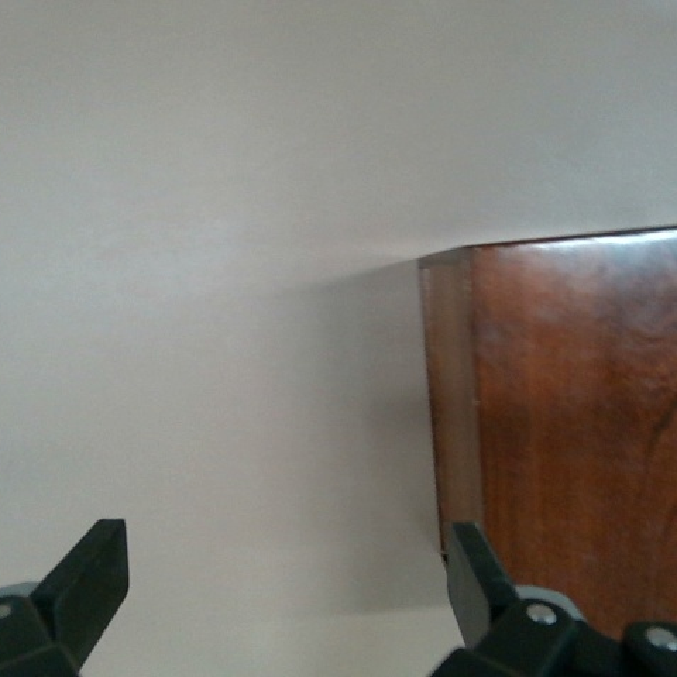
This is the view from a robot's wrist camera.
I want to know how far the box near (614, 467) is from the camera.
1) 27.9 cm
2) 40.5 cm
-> 2
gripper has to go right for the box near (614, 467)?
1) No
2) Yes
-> 2
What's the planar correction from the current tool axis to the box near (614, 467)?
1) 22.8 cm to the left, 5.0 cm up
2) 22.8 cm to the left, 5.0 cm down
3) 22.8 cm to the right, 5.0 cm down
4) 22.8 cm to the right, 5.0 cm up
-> 3
